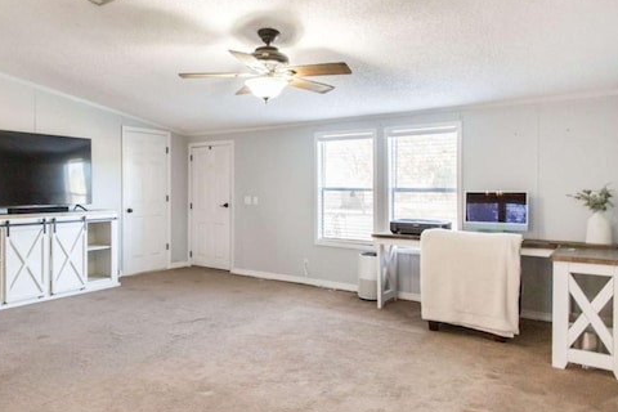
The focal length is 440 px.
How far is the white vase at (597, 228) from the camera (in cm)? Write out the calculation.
Endpoints: (598, 211), (599, 244)
Real size ≈ 29.6 cm
Size in pixels = √((599 - 598)² + (244 - 211)²) = 33 px
Depth = focal length · real size / size in pixels = 440 · 29.6 / 33 = 394.7 cm
